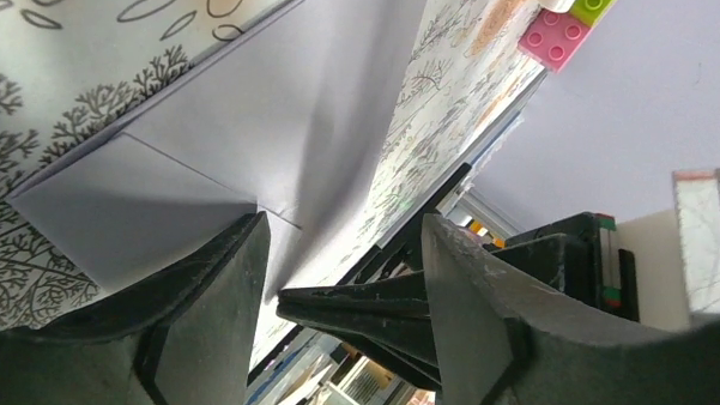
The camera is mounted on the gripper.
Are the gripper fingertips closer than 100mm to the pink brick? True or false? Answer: false
